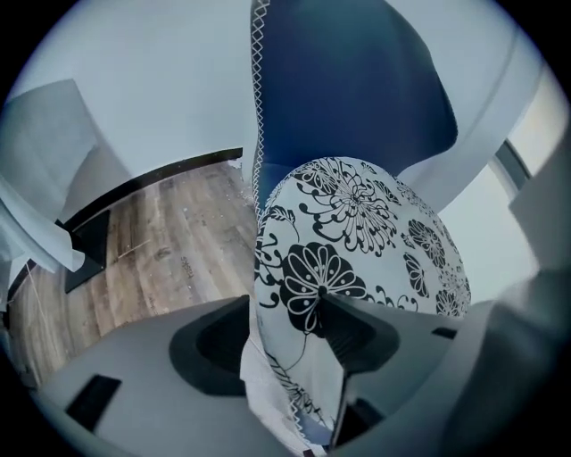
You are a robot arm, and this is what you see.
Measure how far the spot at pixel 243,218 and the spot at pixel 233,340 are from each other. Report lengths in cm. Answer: 74.2 cm
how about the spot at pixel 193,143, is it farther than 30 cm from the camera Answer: yes
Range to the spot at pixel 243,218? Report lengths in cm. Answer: 76.1 cm
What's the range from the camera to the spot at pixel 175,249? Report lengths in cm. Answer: 59.0 cm
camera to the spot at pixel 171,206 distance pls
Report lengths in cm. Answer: 71.4 cm
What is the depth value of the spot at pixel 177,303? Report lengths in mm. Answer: 468 mm
